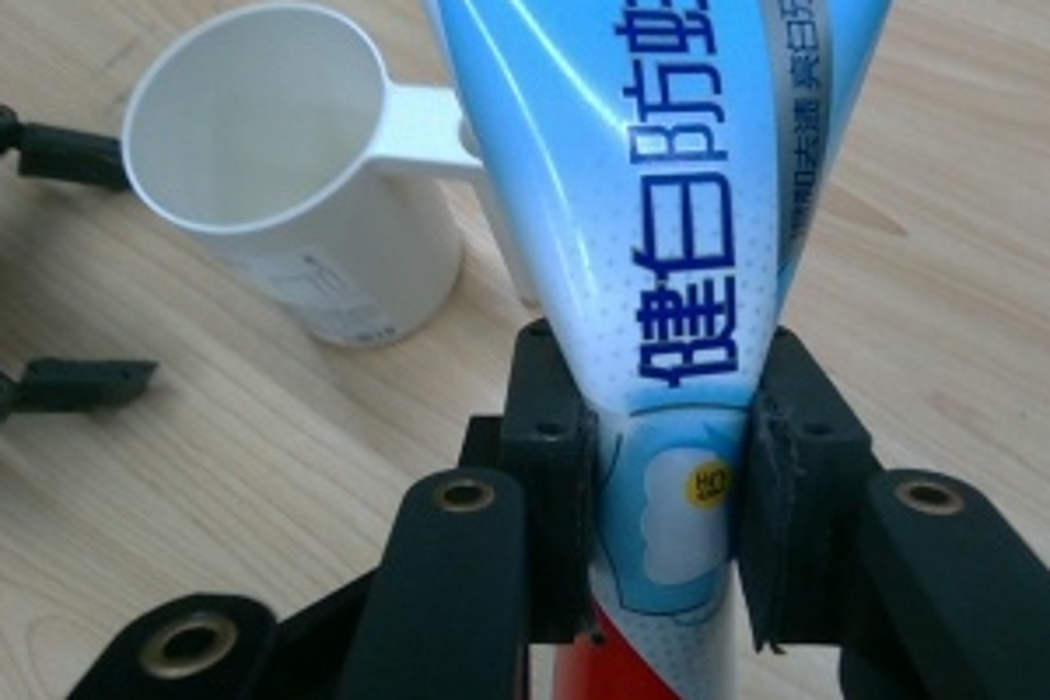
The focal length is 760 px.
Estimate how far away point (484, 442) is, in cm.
8.5
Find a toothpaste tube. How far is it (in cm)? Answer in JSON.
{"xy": [659, 33], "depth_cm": 7.5}
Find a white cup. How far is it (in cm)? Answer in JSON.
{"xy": [288, 152], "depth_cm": 26.1}
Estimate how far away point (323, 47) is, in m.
0.226
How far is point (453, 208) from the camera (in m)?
0.299
